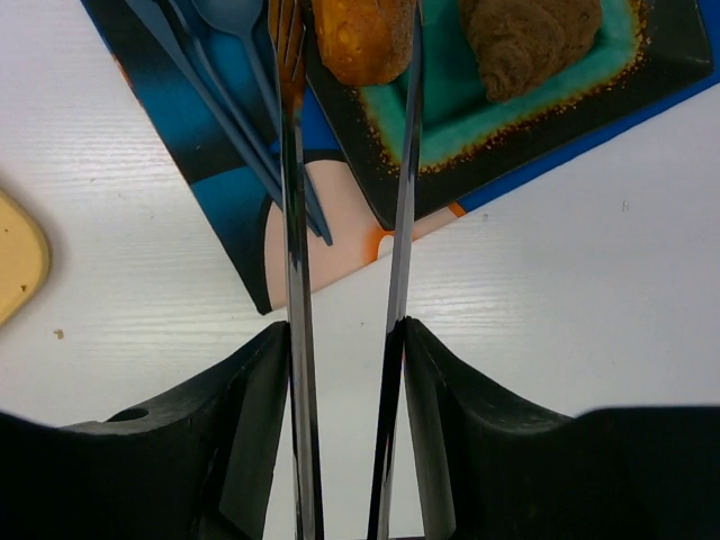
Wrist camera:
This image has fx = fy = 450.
Q1. What's the fingertip-to-target distance if the target is the brown pastry at column 523, row 42?
A1. 6.3 inches

Q2. 16 inches forward along the gripper axis — would that still leave it short of the dark plate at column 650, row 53? Return a boolean.
A2. False

Q3. lateral offset of the dark plate from the end effector's fingertips.
A3. Right 6.6 inches

